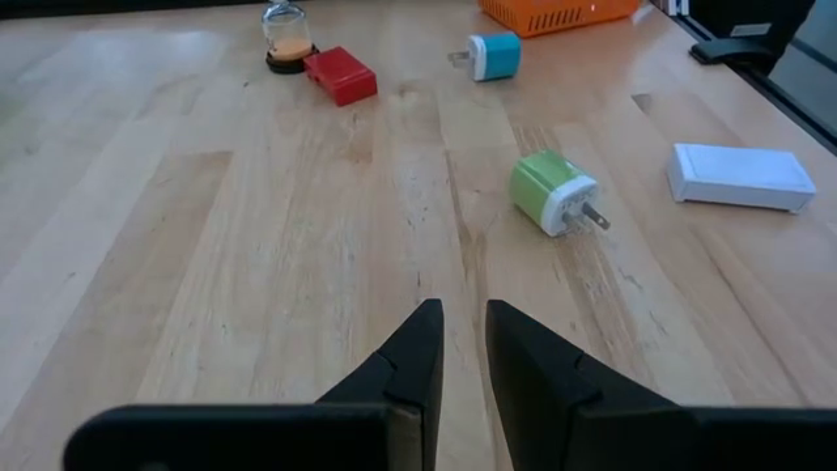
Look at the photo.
1. left or right: which way does the small blue-and-white plug block seen at (489, 58) go to reach the red block seen at (335, 69)?
left
2. In terms of width, is the small blue-and-white plug block seen at (489, 58) larger than 70 millimeters?
Nope.
